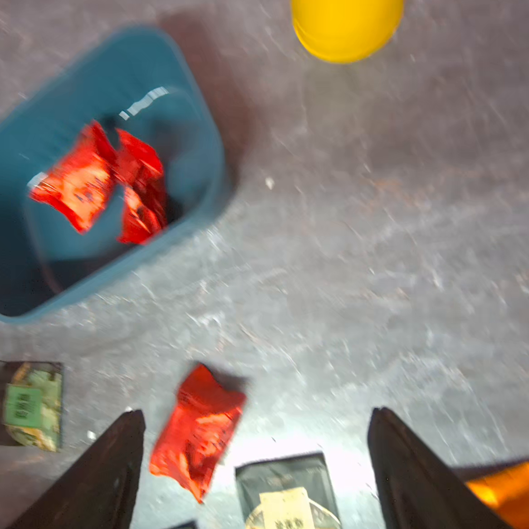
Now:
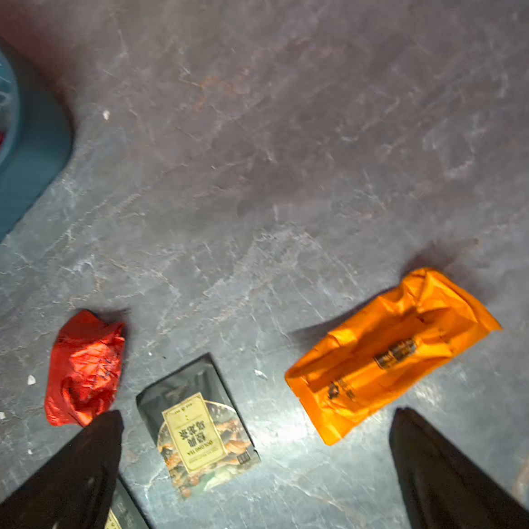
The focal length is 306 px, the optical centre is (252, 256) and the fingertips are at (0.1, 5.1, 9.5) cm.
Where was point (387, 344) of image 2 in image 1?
out of view
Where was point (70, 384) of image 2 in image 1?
[188, 448]
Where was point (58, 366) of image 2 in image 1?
[179, 427]
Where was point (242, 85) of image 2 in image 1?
[423, 199]
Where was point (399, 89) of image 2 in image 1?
out of view
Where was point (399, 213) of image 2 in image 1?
out of view
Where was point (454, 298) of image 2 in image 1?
out of view
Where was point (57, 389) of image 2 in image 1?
[173, 449]
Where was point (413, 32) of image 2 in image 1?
out of view
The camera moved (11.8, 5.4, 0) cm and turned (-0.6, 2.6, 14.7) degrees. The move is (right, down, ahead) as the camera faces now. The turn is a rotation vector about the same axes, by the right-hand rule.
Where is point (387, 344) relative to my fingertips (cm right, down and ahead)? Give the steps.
In image 1: out of view, so can't triangulate
Depth by eye ≈ 20.5 cm
Right of the camera ≈ 9.1 cm
Down from the camera ≈ 5.5 cm
Offset = (right, down, depth) - fingertips = (9.1, 5.5, 20.5) - (0.1, 5.1, 9.5) = (9.0, 0.4, 11.0) cm
Would the fingertips close on that exact spot? no
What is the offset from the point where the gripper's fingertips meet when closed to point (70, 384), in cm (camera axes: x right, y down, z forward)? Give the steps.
In image 1: (188, 448)
Lens distortion: small
Without the rotation = (188, 448) rotated by (0.6, -2.6, -14.7) degrees = (225, 457)
Shift in x = 225 - 70 = 155 px
Pixels from centre = 225 - 252 = -27 px
Depth = (focal length × move right - pixels from centre × move ahead) / shift = (306 × 11.8 - (-27) × 0) / 155 = (3610.8 - 0) / 155 = 3610.8 / 155 = 23.3 cm
Right of the camera ≈ -13.9 cm
Down from the camera ≈ 9.1 cm
Offset = (right, down, depth) - fingertips = (-13.9, 9.1, 23.3) - (0.1, 5.1, 9.5) = (-14.0, 4.0, 13.8) cm
Would the fingertips close on that exact spot? no
